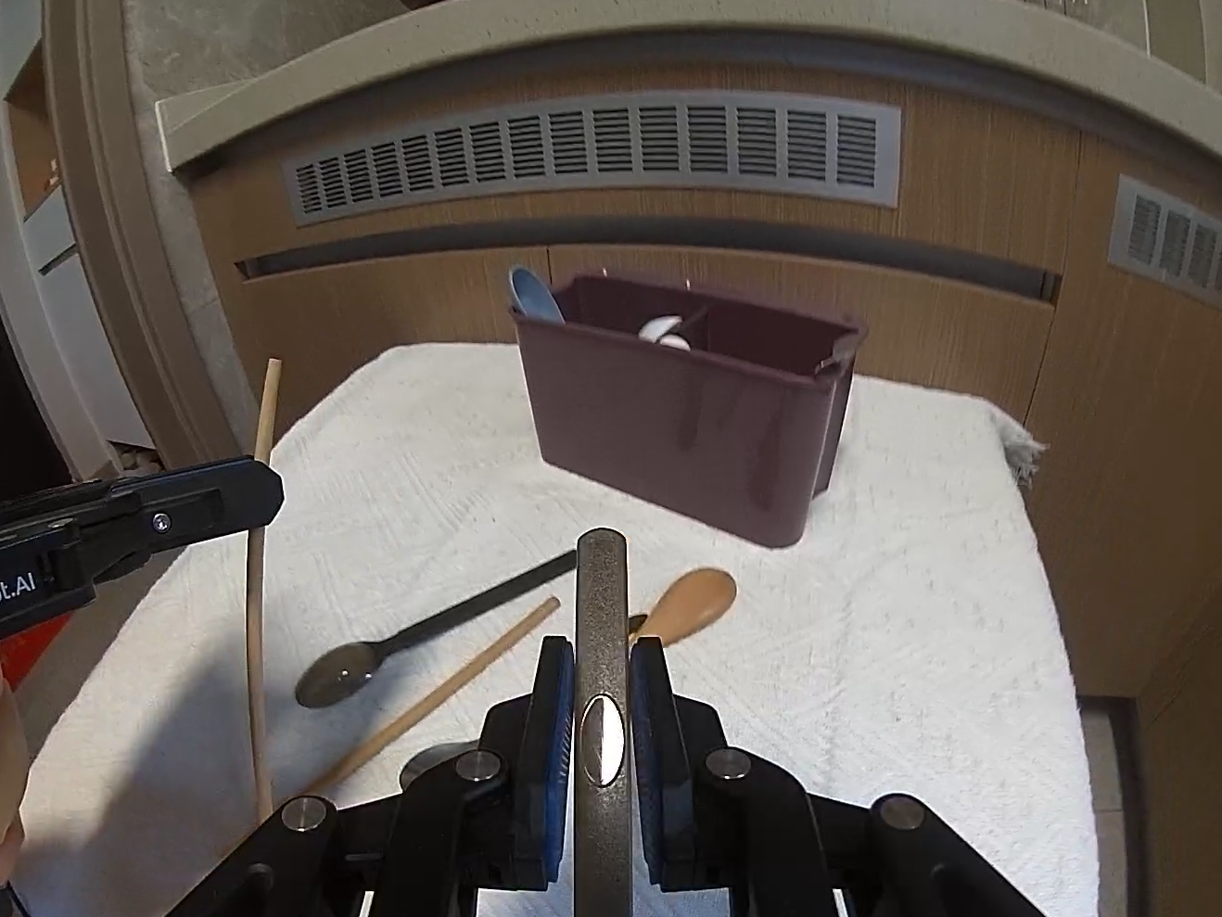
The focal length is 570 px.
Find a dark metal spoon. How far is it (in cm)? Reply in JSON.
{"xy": [601, 619], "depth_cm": 12.0}
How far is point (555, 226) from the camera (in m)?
0.452
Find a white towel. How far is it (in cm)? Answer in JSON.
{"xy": [928, 619], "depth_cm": 24.6}
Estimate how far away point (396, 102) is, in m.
0.399
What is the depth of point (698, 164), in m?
0.374
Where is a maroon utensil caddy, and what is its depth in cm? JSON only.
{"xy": [696, 415], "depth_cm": 27.3}
